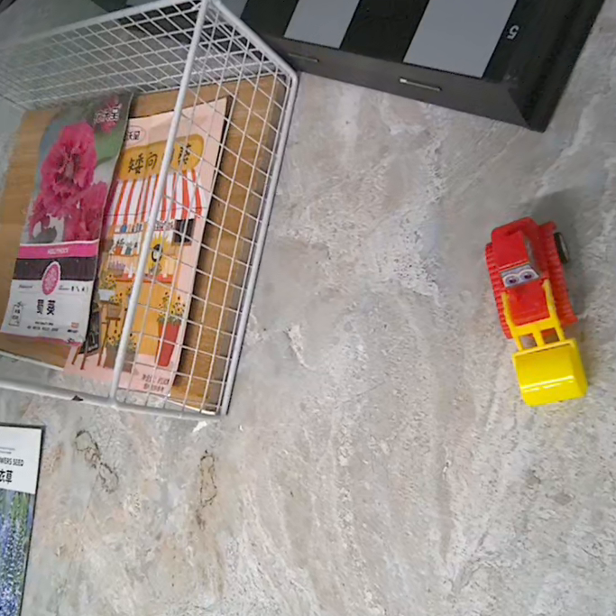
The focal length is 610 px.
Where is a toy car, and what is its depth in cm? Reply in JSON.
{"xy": [523, 252], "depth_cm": 24.8}
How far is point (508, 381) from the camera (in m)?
0.27
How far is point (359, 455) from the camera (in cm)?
29.9
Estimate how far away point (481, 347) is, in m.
0.28
